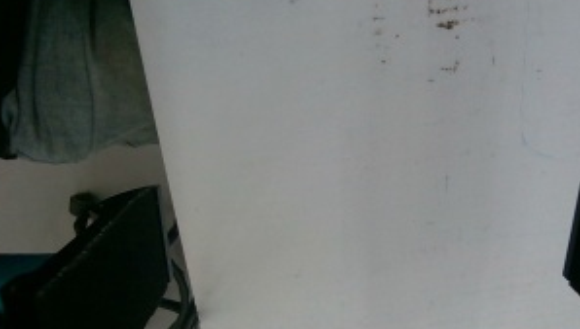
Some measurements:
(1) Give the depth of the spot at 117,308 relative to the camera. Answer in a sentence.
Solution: The estimated depth of the spot at 117,308 from the camera is 8.0 cm.
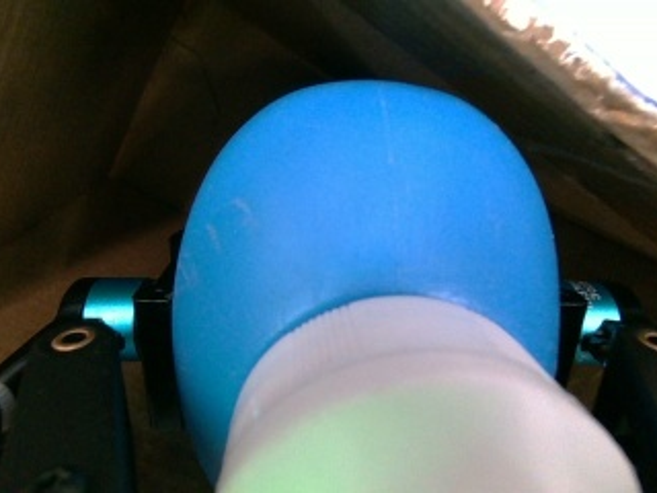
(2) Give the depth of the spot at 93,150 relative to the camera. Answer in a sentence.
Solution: The estimated depth of the spot at 93,150 from the camera is 15.4 cm.
